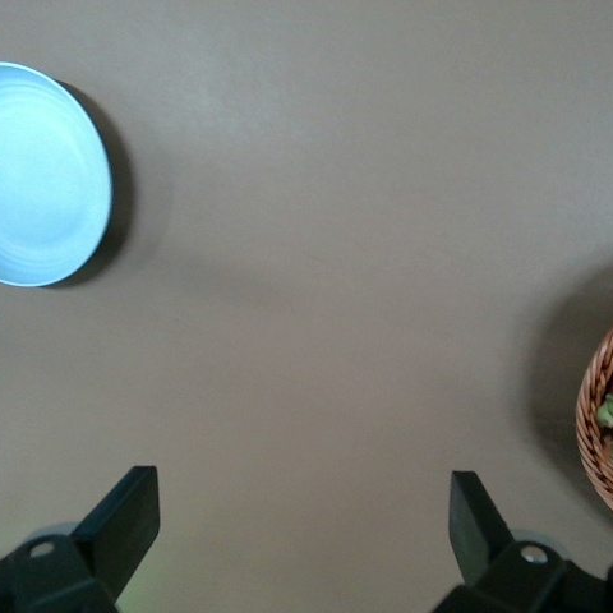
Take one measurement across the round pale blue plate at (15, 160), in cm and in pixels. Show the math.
Real size: about 19.7 cm
Opposite edges: (17, 65), (17, 285)
Apparent size = 285 - 65 = 220 px
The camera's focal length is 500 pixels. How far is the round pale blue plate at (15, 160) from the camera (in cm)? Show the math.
Distance from the camera = focal length * real size / apparent size = 500 * 19.7 / 220 = 44.8 cm
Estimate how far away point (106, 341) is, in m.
0.50
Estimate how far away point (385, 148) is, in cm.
41.2
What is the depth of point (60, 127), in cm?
45.1
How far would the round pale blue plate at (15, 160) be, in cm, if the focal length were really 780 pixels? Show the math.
Distance from the camera = focal length * real size / apparent size = 780 * 19.7 / 220 = 69.8 cm
